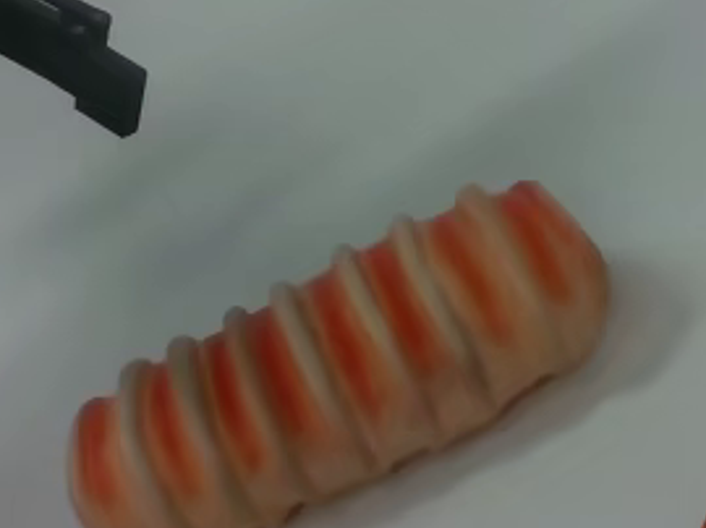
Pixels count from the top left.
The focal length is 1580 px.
Length of the loaf?
1) 14.0 cm
2) 55.4 cm
3) 27.8 cm
1
